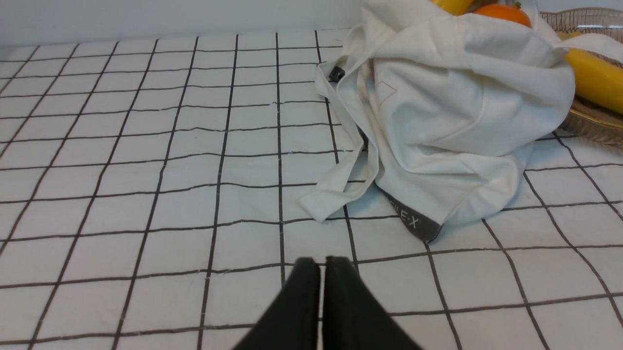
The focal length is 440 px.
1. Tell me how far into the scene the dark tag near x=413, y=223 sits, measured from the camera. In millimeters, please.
About 295 millimeters
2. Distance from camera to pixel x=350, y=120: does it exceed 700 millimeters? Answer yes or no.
No
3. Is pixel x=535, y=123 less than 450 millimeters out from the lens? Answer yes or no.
Yes
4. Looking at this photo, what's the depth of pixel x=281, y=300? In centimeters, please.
About 9 centimeters
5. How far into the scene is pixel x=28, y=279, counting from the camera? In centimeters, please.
About 27 centimeters
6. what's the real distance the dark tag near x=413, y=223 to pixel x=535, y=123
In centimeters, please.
About 11 centimeters
